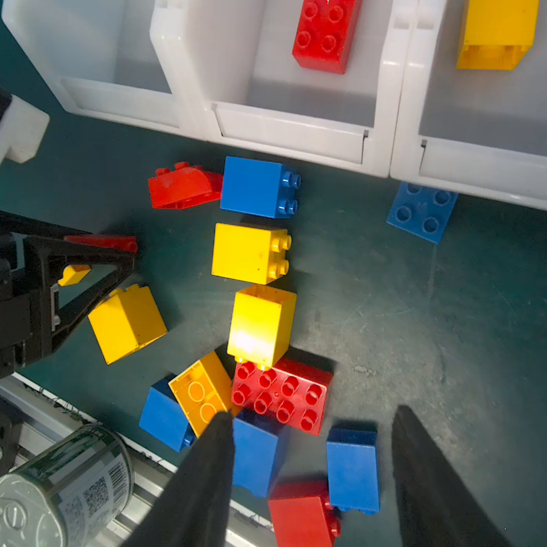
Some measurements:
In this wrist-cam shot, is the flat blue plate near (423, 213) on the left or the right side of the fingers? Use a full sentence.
The flat blue plate near (423, 213) is positioned to the gripper's right.
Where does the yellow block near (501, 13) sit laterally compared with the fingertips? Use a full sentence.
Centering the tool tip on the yellow block near (501, 13) calls for a sideways translation of 10.2 cm to the right.
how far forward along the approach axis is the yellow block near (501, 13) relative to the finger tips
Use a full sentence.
Ignoring sideways offset, the yellow block near (501, 13) is ahead of the fingertips along the approach axis by 14.1 cm.
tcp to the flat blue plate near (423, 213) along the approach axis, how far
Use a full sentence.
Ignoring sideways offset, the flat blue plate near (423, 213) is ahead of the fingertips along the approach axis by 12.3 cm.
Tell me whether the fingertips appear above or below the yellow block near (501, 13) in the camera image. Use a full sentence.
The fingertips appear below the yellow block near (501, 13) in the camera image.
